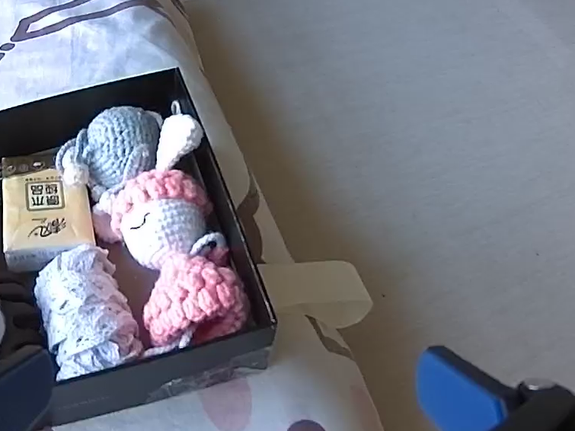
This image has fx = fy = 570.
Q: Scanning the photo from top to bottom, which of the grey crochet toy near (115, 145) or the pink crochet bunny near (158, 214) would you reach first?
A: the grey crochet toy
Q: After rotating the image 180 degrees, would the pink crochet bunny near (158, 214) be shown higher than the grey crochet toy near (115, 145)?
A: yes
